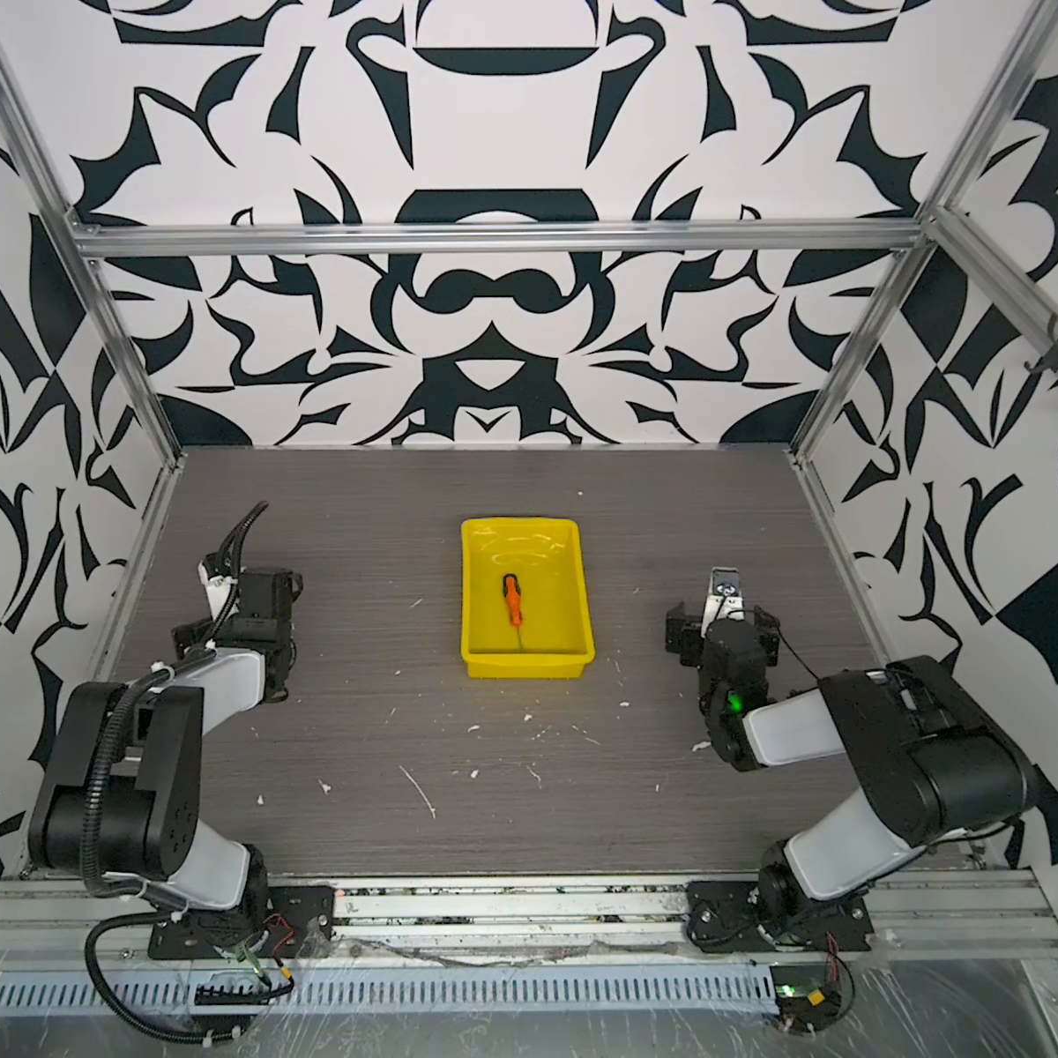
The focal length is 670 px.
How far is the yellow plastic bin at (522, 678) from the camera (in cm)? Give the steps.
Actual size ~ 15.9 cm
Endpoints: (465, 675), (578, 681)
Size in pixels = sqrt((578 - 465)**2 + (681 - 675)**2) = 113 px
Depth = focal length * actual size / size in pixels = 670 * 15.9 / 113 = 94.3 cm
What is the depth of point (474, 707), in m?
0.924
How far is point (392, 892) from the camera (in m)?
0.786
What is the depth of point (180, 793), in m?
0.478
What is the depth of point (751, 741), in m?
0.696
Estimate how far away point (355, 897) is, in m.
0.777
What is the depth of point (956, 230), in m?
0.876
